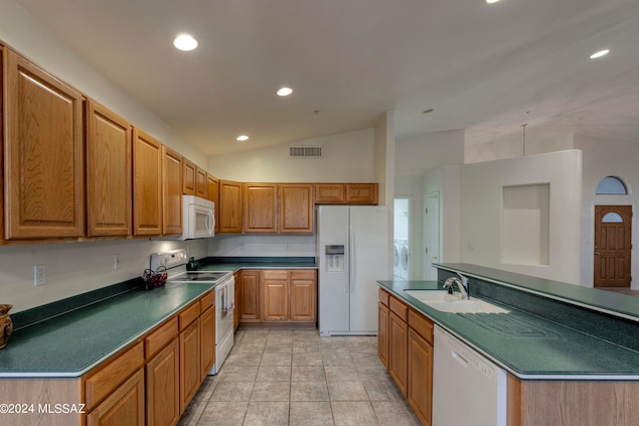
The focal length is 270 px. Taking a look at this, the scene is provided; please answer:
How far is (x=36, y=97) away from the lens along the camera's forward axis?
1.22 metres

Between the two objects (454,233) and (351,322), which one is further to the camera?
(454,233)

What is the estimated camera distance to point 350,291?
3813mm

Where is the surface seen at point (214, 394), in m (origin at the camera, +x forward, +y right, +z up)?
(2.47, -0.94, -1.64)

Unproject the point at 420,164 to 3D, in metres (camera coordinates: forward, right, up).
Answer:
(5.48, 2.02, 0.97)

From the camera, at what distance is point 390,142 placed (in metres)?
3.94

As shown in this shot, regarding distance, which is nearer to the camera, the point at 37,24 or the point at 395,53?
the point at 37,24

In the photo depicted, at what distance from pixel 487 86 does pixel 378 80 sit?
1.66 metres

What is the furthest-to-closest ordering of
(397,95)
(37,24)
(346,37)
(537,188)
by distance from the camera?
(537,188), (397,95), (346,37), (37,24)

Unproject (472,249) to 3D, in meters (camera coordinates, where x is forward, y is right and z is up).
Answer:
(4.92, 2.76, -0.65)

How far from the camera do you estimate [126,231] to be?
72.6 inches

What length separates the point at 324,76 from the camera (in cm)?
262

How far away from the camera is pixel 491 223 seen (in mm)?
4778

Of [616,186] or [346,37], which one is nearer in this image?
[346,37]

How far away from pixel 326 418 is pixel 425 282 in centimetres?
155

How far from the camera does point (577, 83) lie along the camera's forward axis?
3.78 metres

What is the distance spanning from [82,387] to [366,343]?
10.1ft

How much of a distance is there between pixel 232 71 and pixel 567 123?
7.01 metres

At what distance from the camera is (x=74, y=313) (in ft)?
5.86

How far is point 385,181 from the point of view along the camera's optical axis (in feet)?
13.0

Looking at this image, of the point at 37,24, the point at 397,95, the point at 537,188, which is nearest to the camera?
the point at 37,24

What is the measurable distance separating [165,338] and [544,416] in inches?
81.0

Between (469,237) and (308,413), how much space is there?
408 cm
